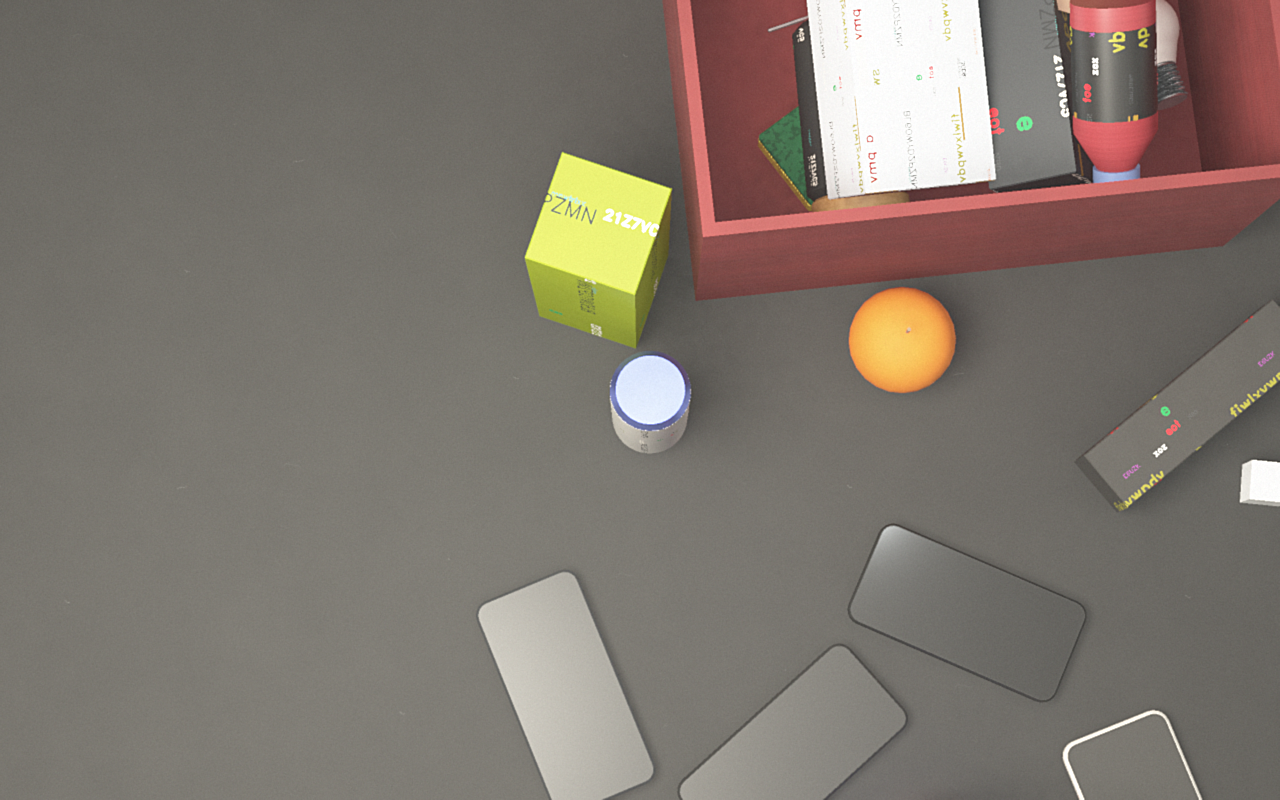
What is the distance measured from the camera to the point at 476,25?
171.0 cm

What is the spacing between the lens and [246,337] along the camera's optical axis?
167.8cm

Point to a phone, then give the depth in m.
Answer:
[565,690], 1.635 m

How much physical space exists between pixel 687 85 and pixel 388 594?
0.430 meters

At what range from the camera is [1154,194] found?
148.0cm

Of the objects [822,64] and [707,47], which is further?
[707,47]

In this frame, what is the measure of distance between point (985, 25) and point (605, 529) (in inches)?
17.11

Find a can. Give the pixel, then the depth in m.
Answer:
[650, 401], 1.536 m

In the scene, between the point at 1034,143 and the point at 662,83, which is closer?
the point at 1034,143

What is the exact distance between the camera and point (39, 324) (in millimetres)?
1680

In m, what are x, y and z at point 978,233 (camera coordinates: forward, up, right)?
(1.545, 0.109, 0.222)

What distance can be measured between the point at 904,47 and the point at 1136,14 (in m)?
0.149

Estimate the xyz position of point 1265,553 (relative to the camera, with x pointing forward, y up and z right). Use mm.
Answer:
(1656, -108, 440)

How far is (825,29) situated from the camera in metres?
1.542

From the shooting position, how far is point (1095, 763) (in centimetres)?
162.7

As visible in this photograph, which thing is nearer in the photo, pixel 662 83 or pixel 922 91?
pixel 922 91

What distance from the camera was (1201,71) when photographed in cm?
166.4

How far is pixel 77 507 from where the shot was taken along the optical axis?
1662 mm

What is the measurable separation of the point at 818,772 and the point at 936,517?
0.197 metres
